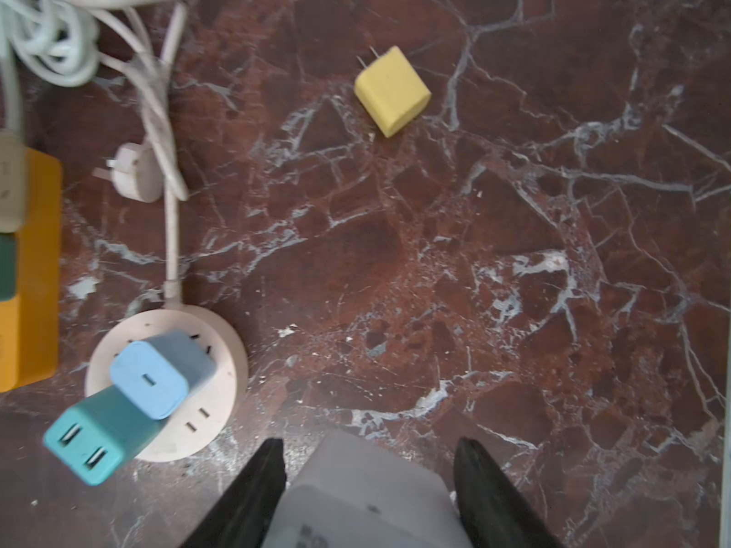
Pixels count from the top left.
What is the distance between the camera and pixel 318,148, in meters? Pixel 318,148 sits about 0.255 meters away.
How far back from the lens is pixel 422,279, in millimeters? Approximately 261 millimeters.
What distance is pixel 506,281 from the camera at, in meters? The depth is 0.267 meters.
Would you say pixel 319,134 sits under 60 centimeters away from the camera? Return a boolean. True
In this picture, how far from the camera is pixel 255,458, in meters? Depth: 0.083 meters.
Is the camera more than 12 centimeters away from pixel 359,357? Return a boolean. True
